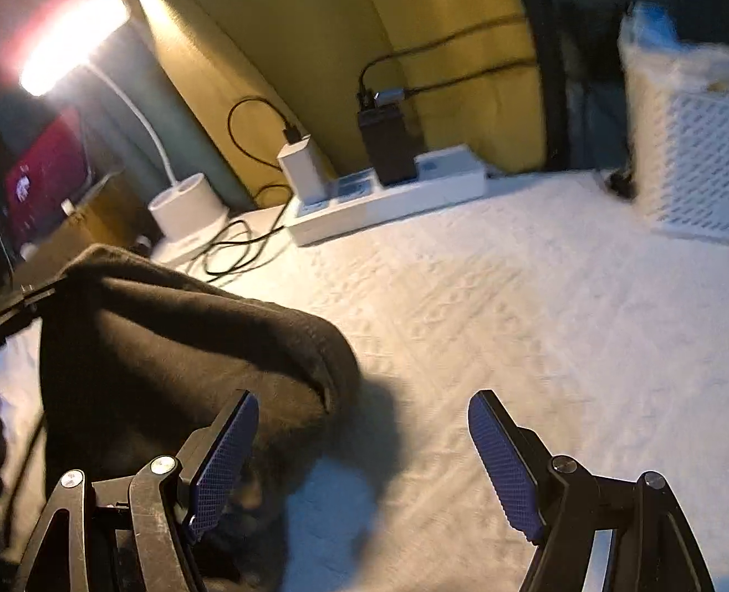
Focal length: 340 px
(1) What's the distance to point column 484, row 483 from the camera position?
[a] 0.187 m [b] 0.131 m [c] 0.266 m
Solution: [b]
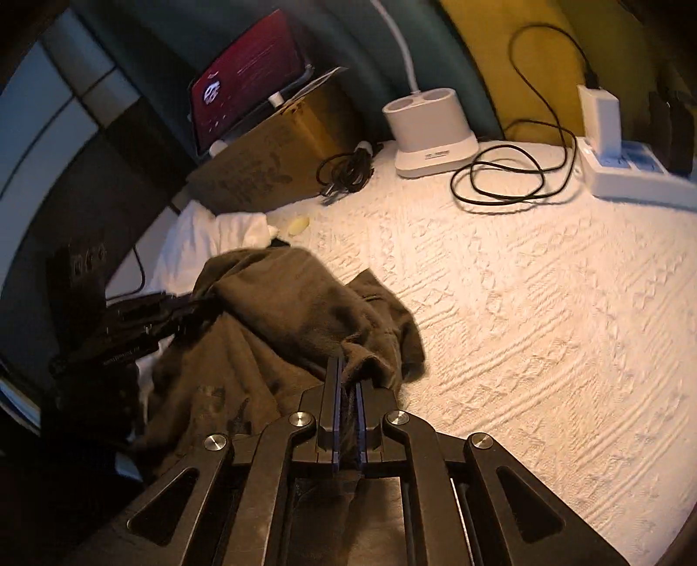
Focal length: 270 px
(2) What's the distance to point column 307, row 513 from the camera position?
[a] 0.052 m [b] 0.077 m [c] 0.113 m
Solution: [c]
